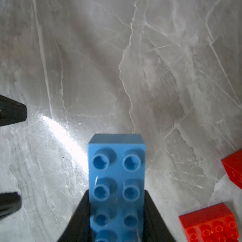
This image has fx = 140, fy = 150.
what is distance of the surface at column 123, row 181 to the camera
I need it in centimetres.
7.5 centimetres
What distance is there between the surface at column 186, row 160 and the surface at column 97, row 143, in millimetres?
149 millimetres
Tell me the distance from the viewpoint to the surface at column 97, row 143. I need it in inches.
2.9 inches
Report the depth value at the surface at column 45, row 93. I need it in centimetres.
16.3 centimetres
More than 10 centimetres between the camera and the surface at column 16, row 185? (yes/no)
yes
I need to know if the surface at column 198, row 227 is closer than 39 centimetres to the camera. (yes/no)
yes
